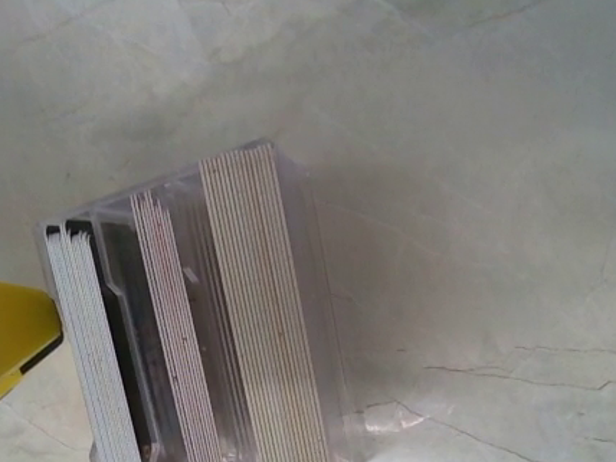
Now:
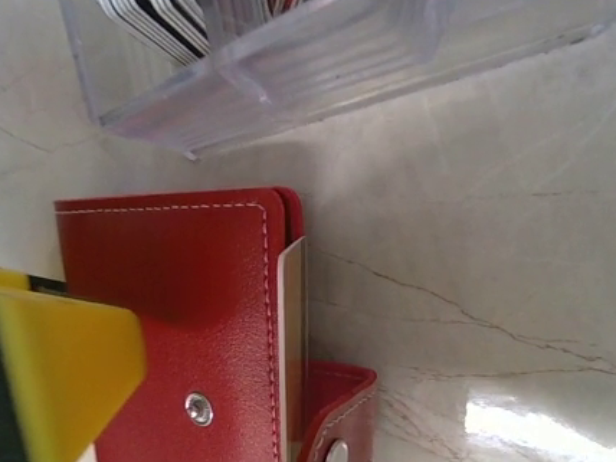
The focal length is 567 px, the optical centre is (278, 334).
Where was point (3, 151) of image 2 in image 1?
[40, 441]
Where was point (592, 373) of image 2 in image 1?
out of view
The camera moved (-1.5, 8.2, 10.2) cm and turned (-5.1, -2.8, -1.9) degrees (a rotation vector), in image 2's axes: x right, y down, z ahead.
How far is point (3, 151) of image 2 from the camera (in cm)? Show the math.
Match in image 1: (40, 441)
Lens distortion: small
Without the rotation = (40, 441) rotated by (5.1, 2.8, 1.9) degrees = (72, 381)
Shift in y = 381 - 151 = 230 px
Pixels from centre = 381 - 334 = 47 px
Depth = (focal length * move down - pixels from centre * move ahead) / shift = (567 * 8.2 - 47 * 10.2) / 230 = (4649.4 - 479.4) / 230 = 4170 / 230 = 18.1 cm
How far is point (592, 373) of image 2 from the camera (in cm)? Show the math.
Match in image 1: out of view, so can't triangulate
Depth by eye: about 11.0 cm
